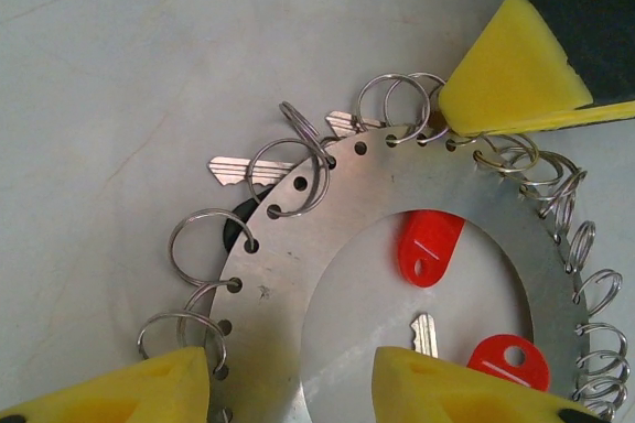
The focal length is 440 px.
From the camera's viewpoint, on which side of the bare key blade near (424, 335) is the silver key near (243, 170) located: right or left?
left
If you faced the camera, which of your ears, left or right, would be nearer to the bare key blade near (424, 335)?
left
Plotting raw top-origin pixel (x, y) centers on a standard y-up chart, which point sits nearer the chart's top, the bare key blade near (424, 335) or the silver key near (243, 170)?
the bare key blade
